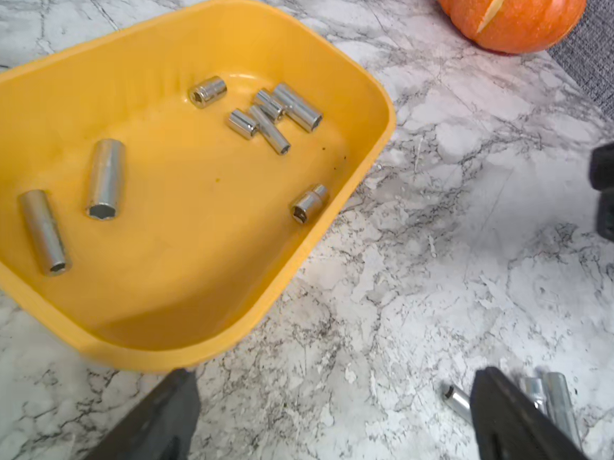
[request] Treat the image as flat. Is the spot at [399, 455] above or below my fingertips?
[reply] below
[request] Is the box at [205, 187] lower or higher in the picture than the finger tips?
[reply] higher
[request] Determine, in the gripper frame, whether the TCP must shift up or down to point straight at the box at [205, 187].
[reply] down
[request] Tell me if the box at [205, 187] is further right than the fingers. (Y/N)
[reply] N
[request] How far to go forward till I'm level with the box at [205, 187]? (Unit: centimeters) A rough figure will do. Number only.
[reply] 15
